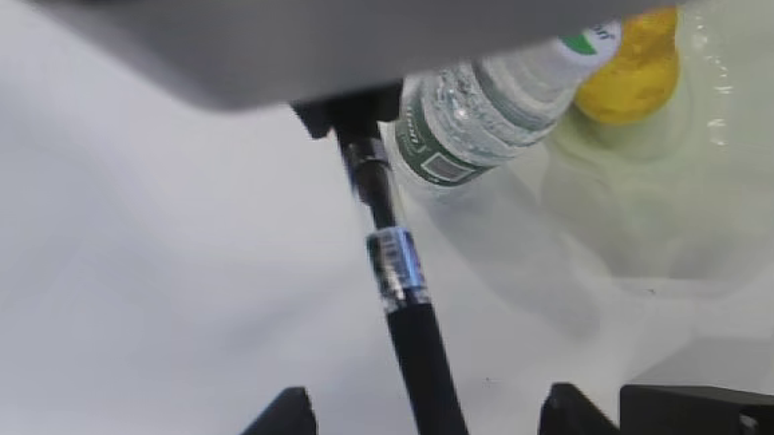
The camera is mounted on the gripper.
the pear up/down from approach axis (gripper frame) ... Up: 1.4 cm.
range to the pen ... 16.4 cm.
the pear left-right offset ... Right: 12.5 cm.
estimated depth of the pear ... 38.0 cm.
